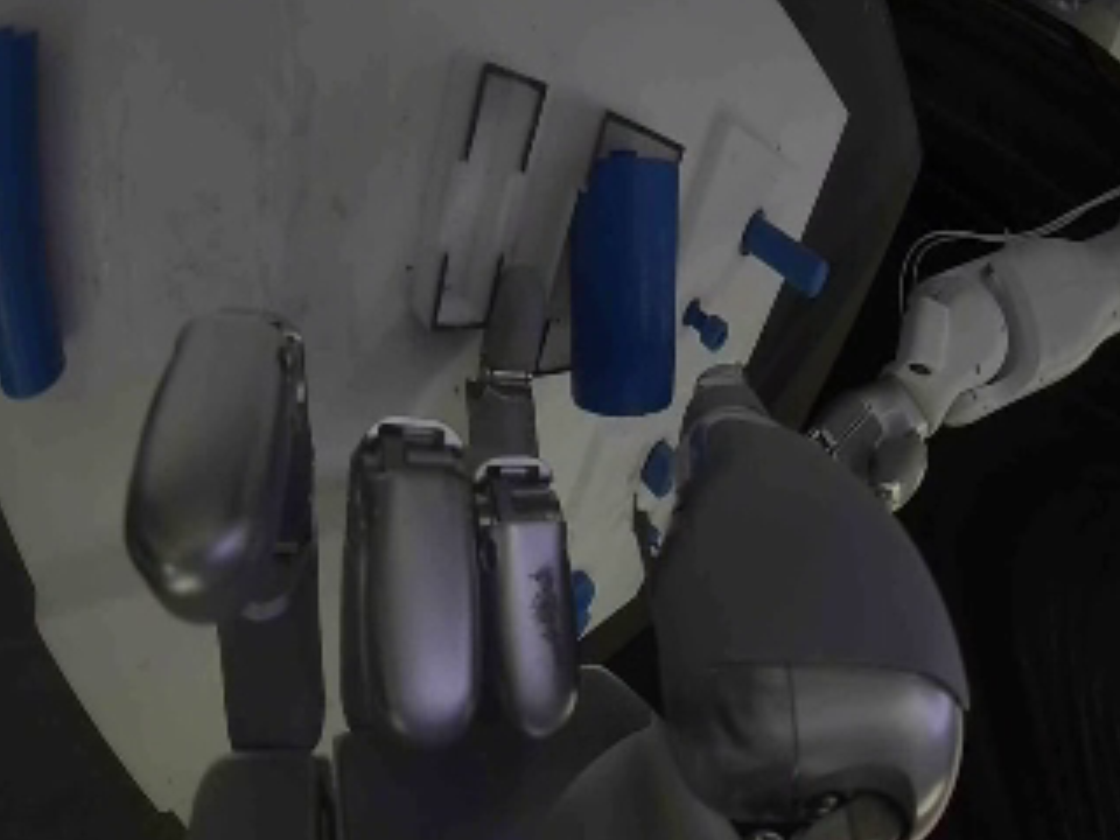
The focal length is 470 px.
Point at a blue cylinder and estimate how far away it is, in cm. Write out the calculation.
Location: (628, 208)
Edges: (572, 285), (673, 285)
Size in the image = 673 − 572 = 101 px
Physical size ≈ 2.9 cm
Depth = focal length × physical size / size in the image = 470 × 2.9 / 101 = 13.5 cm
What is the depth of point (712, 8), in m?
0.145
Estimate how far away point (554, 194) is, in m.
0.124
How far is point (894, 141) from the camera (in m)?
0.375
